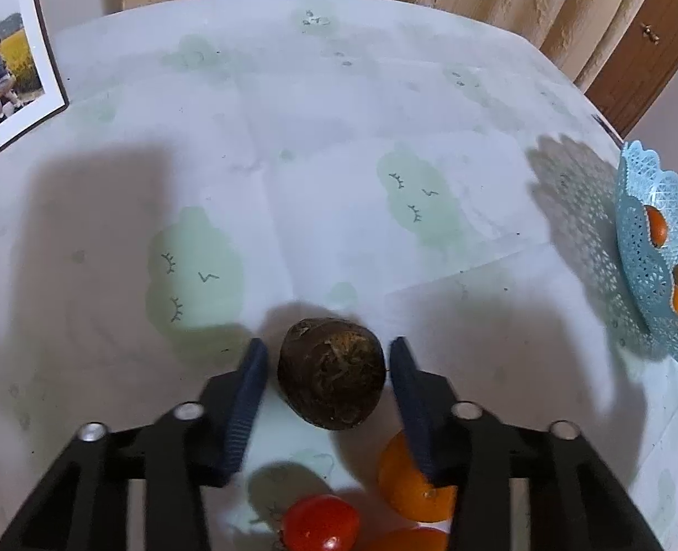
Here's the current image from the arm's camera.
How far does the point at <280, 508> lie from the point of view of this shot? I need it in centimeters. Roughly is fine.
10 cm.

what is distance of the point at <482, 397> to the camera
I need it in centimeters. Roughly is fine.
13 cm.

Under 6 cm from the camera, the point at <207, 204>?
Nope.

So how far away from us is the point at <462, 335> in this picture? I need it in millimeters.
144 mm.

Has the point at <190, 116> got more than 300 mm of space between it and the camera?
Nope.

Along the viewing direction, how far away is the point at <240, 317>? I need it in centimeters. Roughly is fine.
13 cm.

